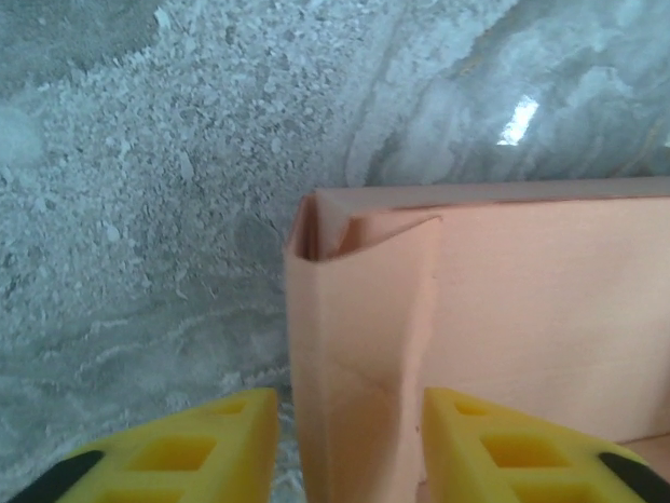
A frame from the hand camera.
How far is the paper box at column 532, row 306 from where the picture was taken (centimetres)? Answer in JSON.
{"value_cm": 12.1}
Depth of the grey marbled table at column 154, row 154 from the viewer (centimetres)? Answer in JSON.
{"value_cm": 9.3}
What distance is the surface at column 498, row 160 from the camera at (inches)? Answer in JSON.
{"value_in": 4.3}
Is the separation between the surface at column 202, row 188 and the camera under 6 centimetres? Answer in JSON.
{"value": false}
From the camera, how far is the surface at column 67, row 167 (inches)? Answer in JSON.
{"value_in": 3.6}
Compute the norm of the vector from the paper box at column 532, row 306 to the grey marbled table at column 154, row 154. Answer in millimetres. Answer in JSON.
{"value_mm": 107}
